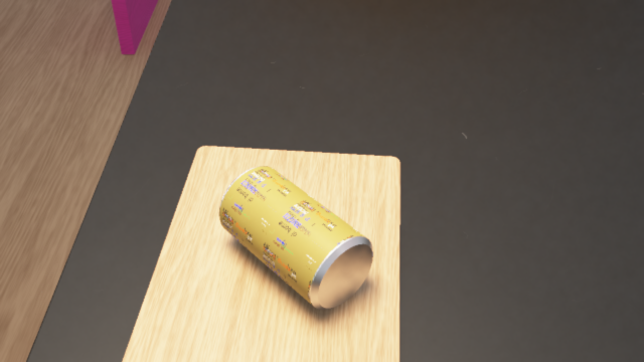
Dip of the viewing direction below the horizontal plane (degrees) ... 40
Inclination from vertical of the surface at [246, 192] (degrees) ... 61
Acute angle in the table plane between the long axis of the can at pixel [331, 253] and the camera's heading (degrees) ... 43
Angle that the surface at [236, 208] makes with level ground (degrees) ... 56
